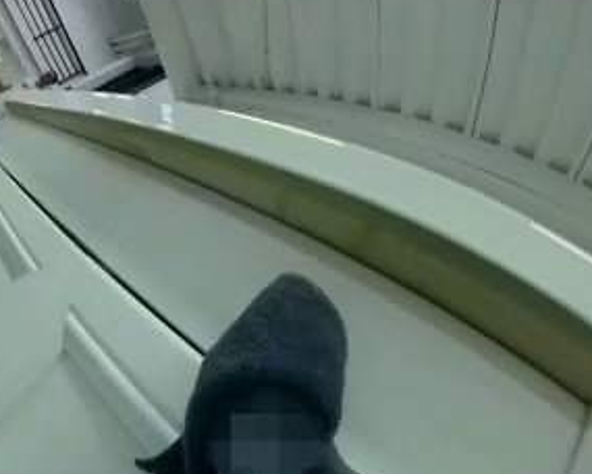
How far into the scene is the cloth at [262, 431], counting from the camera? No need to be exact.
3 inches.
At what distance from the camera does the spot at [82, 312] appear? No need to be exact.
6 inches.
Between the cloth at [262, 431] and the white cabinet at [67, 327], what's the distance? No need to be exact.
5 inches.
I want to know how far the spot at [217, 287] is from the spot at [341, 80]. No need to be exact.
102 inches.
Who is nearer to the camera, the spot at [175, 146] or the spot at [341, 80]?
The spot at [175, 146].
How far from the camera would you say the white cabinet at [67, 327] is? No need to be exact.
6 inches.
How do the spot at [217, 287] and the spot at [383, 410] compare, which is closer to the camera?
The spot at [383, 410].
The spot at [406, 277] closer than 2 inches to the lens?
No.
